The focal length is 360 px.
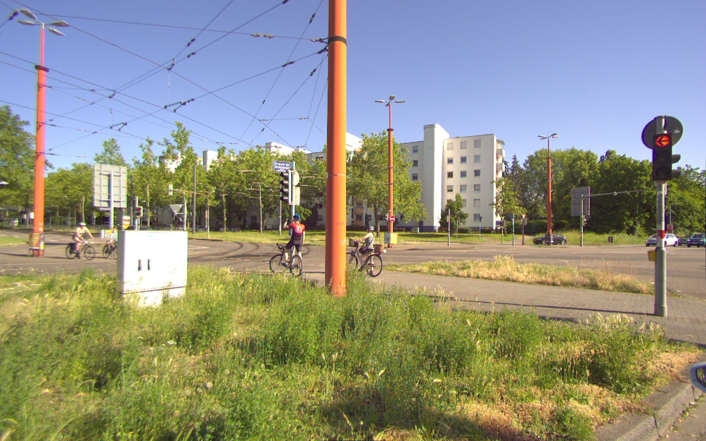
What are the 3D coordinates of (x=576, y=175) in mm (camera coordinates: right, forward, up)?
(45201, 74280, 9424)

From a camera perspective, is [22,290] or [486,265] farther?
[486,265]

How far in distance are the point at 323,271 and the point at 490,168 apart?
6820 centimetres

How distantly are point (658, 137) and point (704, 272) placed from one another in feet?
31.0

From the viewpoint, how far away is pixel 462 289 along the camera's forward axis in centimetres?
893

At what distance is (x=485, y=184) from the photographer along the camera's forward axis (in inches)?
2748

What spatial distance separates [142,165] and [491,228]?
56.0 m

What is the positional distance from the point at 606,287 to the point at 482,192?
63.7 metres

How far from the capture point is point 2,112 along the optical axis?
5438 centimetres

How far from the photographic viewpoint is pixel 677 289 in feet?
29.5

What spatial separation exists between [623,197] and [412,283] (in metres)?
68.6

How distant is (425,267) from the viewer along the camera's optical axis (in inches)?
513

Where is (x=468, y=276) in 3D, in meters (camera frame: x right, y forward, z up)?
(3.53, 11.36, -1.60)

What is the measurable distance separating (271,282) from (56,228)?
78.6 meters

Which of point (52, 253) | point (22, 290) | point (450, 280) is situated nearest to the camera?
point (22, 290)

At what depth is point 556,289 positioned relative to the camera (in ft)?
29.2

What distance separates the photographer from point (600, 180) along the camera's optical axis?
5773 centimetres

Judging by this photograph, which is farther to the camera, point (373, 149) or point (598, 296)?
point (373, 149)

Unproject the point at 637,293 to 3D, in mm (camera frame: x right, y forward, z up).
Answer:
(6572, 8438, -1578)

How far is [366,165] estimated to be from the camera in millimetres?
56234

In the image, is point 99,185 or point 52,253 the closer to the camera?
point 52,253

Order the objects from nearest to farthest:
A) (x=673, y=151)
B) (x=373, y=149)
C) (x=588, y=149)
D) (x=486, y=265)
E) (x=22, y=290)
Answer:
(x=673, y=151) < (x=22, y=290) < (x=486, y=265) < (x=373, y=149) < (x=588, y=149)

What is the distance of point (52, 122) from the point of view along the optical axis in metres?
20.4
